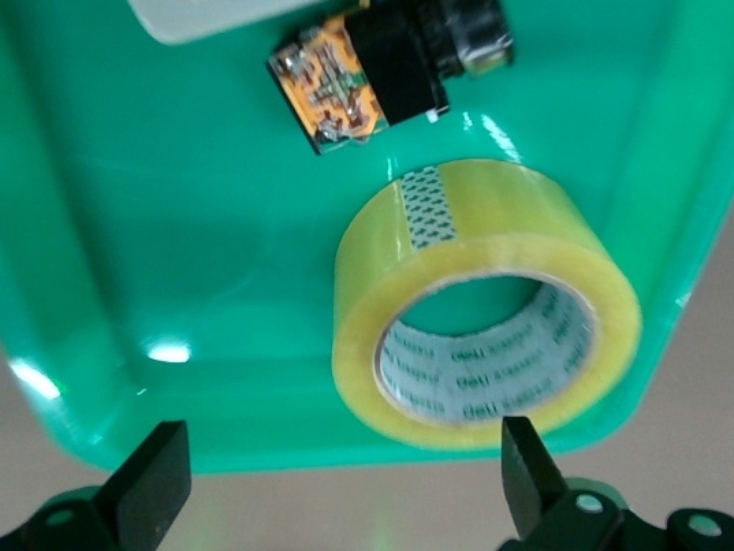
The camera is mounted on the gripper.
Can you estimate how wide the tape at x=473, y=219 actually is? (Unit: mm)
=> 106 millimetres
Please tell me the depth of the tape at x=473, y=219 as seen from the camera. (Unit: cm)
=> 17.2 centimetres
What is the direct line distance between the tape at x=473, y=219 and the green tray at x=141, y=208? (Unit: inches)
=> 4.9 inches
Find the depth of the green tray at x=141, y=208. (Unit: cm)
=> 19.9 centimetres
